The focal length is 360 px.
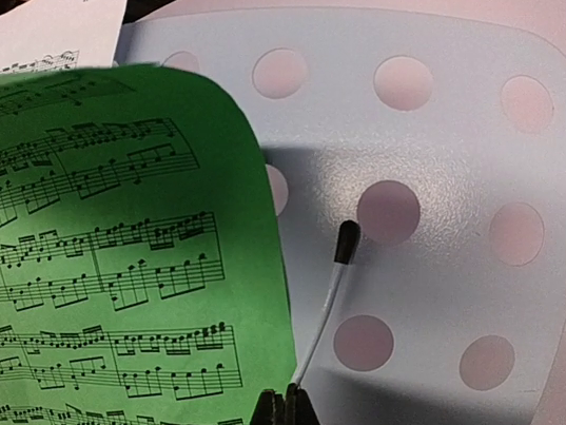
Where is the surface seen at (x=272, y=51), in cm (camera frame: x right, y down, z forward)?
(-0.4, -5.7, 11.9)

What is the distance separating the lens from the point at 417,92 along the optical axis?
10.4 centimetres

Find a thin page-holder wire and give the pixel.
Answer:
[333, 286]

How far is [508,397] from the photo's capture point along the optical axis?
0.094 meters

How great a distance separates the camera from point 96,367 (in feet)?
0.358

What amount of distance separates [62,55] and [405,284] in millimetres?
184

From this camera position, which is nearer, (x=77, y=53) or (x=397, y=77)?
(x=397, y=77)

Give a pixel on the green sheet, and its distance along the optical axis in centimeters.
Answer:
[99,286], 10.9 centimeters

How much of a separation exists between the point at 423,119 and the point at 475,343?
0.238 feet

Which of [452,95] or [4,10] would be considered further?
[4,10]

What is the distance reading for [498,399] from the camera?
0.311 ft

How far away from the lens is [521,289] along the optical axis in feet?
0.309

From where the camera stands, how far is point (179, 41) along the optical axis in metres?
0.131

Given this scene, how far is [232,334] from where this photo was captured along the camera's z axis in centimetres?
11.6

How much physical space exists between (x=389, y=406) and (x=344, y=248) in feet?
0.185

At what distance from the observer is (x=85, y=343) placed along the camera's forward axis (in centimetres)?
10.9

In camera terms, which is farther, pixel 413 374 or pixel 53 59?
pixel 53 59

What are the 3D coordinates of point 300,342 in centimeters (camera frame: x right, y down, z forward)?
(0.6, 4.2, 11.2)

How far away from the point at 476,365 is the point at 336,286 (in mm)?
54
